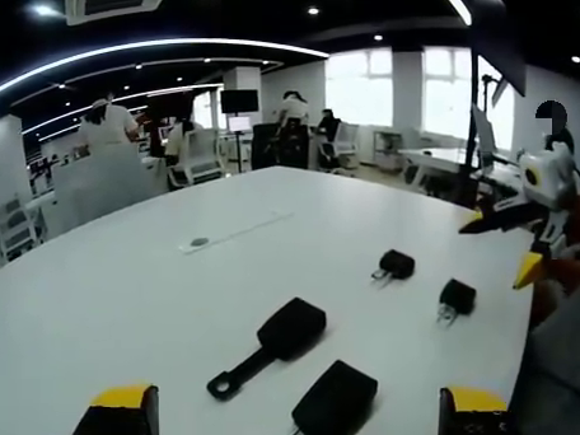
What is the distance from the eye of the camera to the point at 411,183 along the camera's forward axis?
2.33m

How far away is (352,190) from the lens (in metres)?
0.90

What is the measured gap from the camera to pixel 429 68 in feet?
11.86

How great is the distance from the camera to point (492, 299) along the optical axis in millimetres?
324

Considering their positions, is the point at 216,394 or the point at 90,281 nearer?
the point at 216,394

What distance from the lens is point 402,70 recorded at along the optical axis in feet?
12.96

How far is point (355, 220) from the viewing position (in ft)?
2.10

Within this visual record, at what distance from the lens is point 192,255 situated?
1.696 ft

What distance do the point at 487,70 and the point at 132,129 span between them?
181.46 inches

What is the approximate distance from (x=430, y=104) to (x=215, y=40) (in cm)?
390.2

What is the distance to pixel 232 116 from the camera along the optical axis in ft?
12.58

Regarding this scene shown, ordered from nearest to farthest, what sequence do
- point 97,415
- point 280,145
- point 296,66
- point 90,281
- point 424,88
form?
point 97,415 < point 90,281 < point 280,145 < point 424,88 < point 296,66

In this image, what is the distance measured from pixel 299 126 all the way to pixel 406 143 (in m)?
1.44

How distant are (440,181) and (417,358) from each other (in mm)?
2266

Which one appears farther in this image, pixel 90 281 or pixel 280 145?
pixel 280 145

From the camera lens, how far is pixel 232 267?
1.519 feet

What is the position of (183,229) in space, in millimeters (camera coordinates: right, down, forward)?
(-272, 25, 655)

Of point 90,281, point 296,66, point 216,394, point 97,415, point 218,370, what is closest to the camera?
point 97,415

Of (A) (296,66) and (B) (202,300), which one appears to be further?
(A) (296,66)

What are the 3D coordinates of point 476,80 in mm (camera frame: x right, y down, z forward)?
(689, -558, 752)

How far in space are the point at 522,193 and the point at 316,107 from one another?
18.606ft

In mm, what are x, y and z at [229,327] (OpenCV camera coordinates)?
(-79, 140, 321)

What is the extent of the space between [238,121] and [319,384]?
4.13 metres
